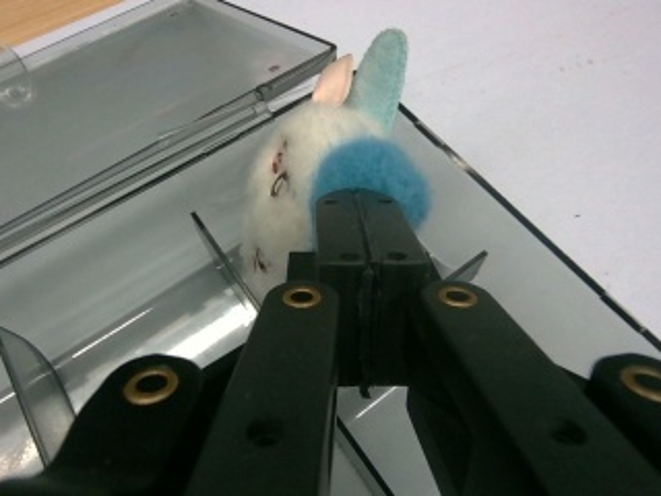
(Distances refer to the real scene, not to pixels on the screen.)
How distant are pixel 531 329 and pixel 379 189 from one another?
7.9cm

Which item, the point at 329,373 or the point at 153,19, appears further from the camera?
the point at 153,19

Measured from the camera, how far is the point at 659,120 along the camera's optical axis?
7.29 inches

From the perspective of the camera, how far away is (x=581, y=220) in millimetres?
163

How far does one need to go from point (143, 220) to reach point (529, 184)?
0.468 ft

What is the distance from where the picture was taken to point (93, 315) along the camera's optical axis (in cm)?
14.0

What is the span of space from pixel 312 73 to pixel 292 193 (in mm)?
51

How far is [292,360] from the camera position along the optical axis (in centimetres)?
6.0

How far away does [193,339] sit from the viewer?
0.138 metres

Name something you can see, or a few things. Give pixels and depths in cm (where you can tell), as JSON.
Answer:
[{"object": "clear box", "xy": [91, 156]}, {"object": "plush bunny", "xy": [317, 170], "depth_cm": 9.9}]

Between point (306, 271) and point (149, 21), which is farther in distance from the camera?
point (149, 21)

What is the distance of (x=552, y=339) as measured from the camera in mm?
141

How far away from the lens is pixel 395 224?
0.296ft

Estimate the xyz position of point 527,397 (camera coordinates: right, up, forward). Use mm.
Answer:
(24, -18, 54)

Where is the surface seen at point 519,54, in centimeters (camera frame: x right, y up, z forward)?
(8.6, 8.7, 20.4)

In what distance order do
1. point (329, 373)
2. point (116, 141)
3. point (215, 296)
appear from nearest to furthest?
point (329, 373) → point (215, 296) → point (116, 141)

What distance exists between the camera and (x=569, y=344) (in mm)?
141

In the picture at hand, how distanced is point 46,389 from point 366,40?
187 mm
